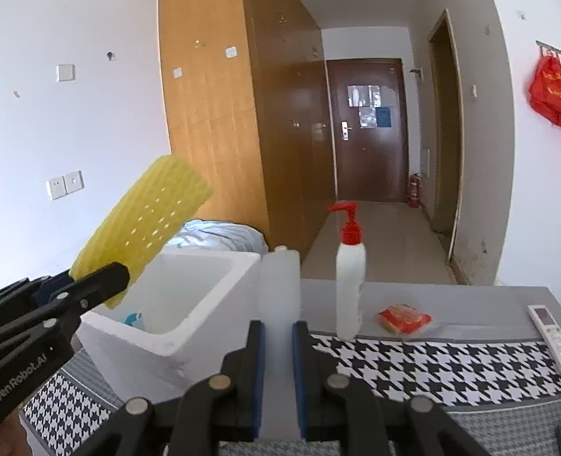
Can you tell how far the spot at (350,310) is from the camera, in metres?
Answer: 0.360 m
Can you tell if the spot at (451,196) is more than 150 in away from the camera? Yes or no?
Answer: No
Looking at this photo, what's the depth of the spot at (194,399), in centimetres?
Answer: 6.1 cm
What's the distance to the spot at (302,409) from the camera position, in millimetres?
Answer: 63 mm
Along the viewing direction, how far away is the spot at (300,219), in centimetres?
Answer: 212.5 cm
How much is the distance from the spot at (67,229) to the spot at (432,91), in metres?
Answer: 3.146 m
